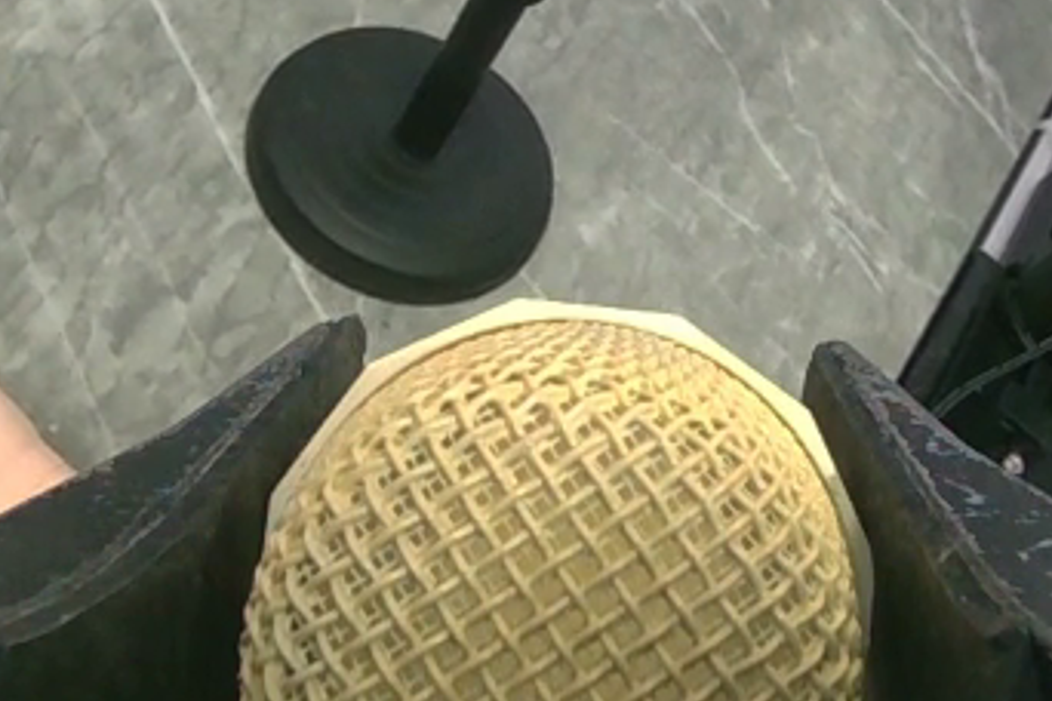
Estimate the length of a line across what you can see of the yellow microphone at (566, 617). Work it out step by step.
True size ≈ 4.3 cm
Edge pixels: (247, 617), (865, 617)
Apparent size = 865 - 247 = 618 px
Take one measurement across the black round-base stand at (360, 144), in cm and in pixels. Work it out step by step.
True size ≈ 10.7 cm
Edge pixels: (263, 86), (532, 247)
Apparent size = √((532 - 263)² + (247 - 86)²) = 313 px
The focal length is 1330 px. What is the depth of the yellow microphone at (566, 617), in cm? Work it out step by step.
Distance = focal length × true size / apparent size = 1330 × 4.3 / 618 = 9.3 cm
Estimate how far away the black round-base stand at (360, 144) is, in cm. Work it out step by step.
Distance = focal length × true size / apparent size = 1330 × 10.7 / 313 = 45.5 cm
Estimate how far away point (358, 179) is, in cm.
44.6
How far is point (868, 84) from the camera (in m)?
0.62
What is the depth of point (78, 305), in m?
0.39
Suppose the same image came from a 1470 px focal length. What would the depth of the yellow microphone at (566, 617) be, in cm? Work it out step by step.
Distance = focal length × true size / apparent size = 1470 × 4.3 / 618 = 10.2 cm
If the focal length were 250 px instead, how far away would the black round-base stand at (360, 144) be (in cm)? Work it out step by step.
Distance = focal length × true size / apparent size = 250 × 10.7 / 313 = 8.5 cm
